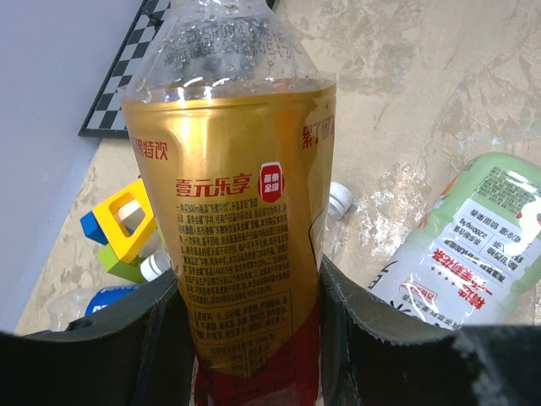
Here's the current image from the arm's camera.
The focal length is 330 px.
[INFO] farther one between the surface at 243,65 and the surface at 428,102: The surface at 428,102
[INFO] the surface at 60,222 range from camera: 54.3 cm
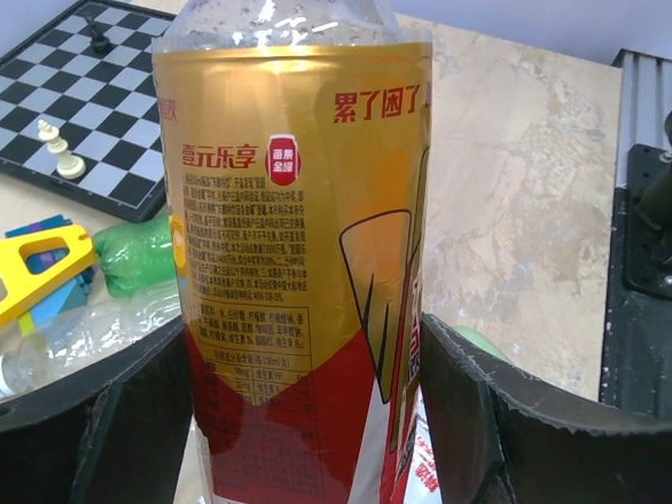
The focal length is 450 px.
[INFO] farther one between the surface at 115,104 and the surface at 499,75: The surface at 499,75
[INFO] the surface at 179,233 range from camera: 9.7 cm
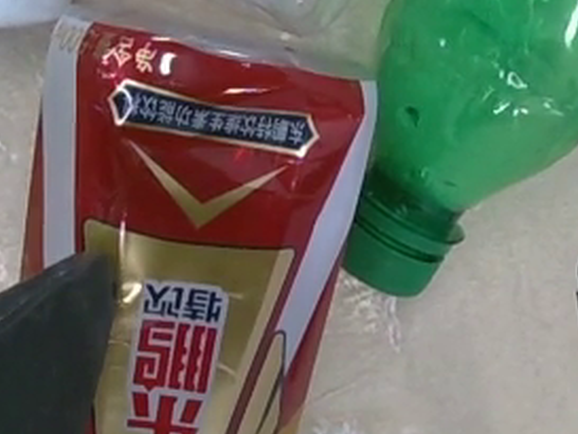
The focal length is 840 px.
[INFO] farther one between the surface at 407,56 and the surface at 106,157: The surface at 407,56
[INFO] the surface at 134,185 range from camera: 15.2 cm
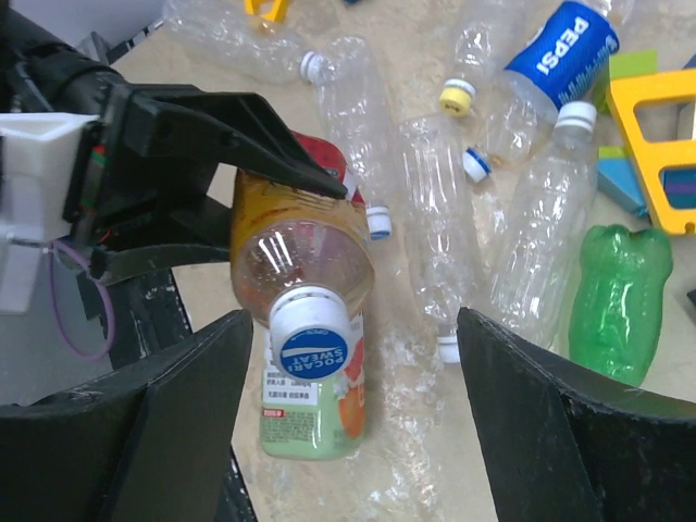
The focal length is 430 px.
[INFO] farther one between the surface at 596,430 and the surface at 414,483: The surface at 414,483
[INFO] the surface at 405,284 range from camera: 41.5 cm
